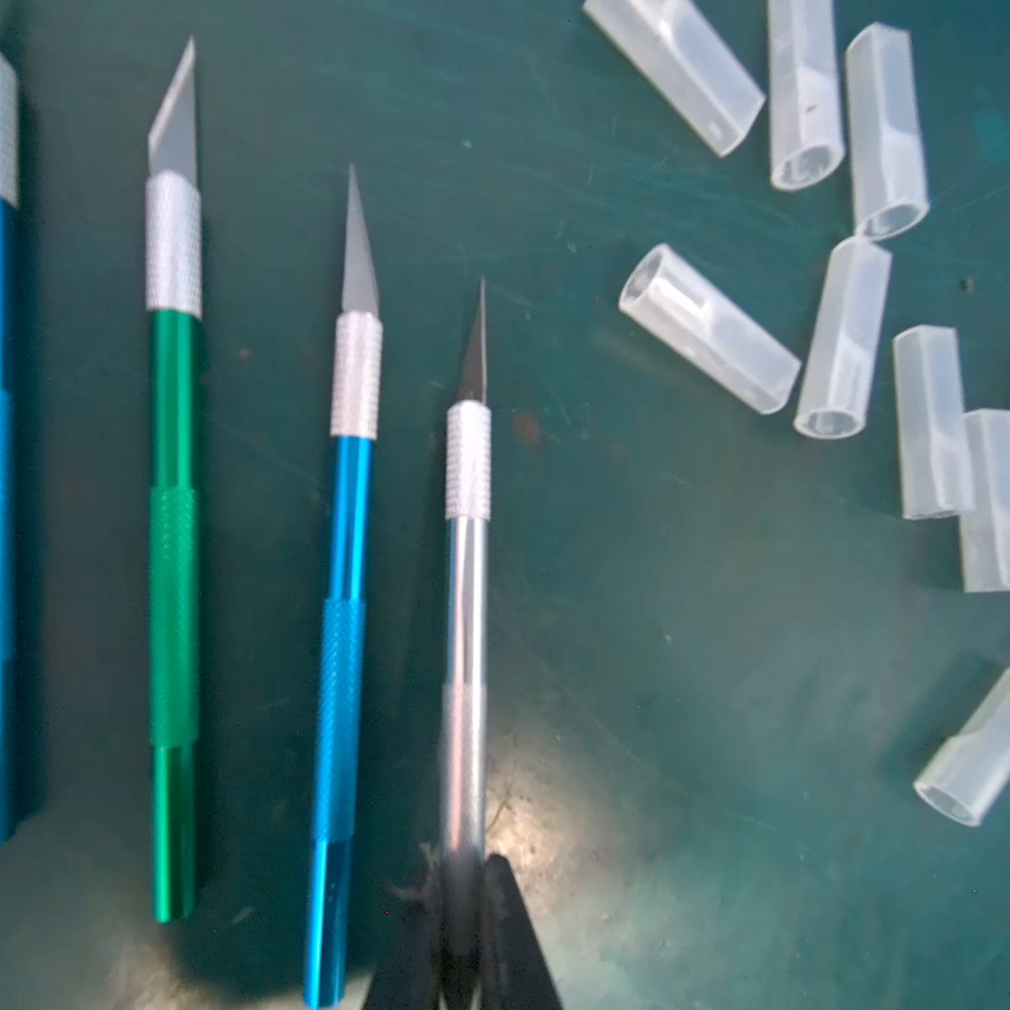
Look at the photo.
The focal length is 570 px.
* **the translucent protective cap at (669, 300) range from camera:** 0.106 m
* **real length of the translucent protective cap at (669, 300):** 0.041 m
